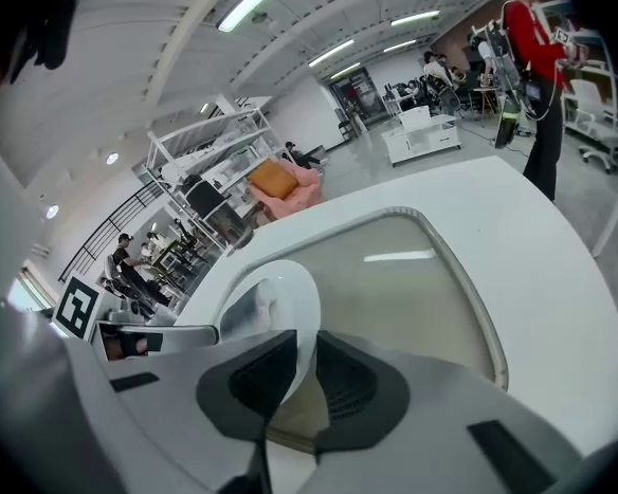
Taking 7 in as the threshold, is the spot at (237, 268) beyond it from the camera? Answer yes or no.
yes
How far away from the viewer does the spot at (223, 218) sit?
about 16.9 in
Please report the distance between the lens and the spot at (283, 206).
about 61.7 in
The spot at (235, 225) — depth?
about 17.9 in
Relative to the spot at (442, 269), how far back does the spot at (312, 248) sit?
about 5.6 in
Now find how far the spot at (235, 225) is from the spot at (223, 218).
about 1.6 in
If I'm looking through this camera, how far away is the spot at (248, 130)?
about 83.3 in
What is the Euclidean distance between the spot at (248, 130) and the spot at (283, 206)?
about 66.1 in
